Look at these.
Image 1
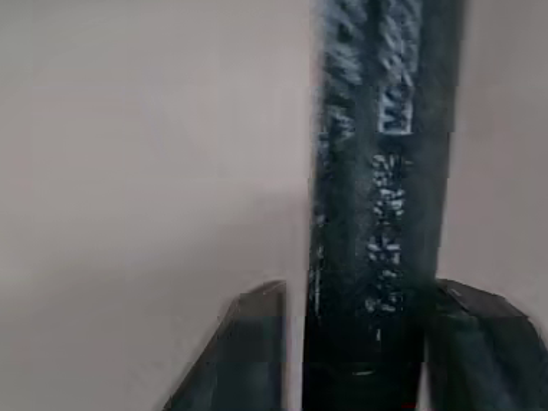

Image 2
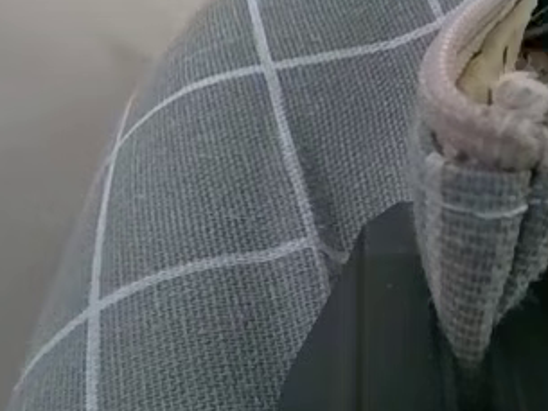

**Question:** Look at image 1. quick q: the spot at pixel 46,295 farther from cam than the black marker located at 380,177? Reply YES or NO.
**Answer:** YES.

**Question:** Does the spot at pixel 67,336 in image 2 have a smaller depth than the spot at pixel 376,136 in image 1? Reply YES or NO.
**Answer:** NO.

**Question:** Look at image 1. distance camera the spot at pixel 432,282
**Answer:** 8.3 centimetres.

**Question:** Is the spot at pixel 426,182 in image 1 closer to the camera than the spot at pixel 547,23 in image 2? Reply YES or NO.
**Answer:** YES.

